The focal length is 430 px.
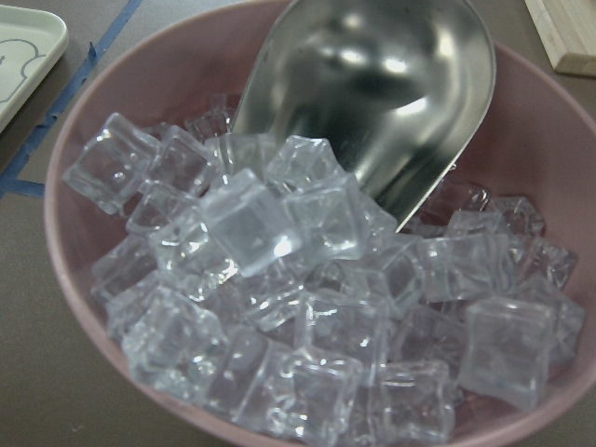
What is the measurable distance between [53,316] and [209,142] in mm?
117

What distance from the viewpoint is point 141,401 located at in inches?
7.57

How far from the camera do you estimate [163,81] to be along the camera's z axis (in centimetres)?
20.0

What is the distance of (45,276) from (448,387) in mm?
201

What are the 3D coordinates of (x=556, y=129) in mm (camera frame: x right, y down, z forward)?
(110, -41, 185)

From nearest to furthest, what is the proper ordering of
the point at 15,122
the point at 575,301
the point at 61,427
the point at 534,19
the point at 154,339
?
the point at 154,339 → the point at 575,301 → the point at 61,427 → the point at 15,122 → the point at 534,19

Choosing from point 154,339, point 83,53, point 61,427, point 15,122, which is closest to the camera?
point 154,339

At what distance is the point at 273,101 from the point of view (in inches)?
7.93

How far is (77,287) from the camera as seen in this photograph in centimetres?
12.9

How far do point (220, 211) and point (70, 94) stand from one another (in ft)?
0.747

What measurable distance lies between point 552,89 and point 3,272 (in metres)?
0.275

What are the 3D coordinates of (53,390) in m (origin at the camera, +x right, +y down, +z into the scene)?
(-0.109, 0.073, 0.192)

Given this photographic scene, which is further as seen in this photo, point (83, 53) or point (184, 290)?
point (83, 53)

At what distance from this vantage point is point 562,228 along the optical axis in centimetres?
17.8

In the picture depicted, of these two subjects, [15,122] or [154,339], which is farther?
[15,122]

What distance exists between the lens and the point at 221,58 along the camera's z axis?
0.700 feet

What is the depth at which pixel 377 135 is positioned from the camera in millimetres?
191

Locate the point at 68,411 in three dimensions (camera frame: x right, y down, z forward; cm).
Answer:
(-10.0, 8.1, 18.8)

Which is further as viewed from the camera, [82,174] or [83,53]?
[83,53]

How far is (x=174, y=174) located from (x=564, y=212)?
16.2 centimetres

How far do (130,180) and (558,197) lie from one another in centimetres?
17.9

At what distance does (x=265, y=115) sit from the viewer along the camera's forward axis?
0.663 feet

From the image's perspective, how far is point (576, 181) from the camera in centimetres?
17.7
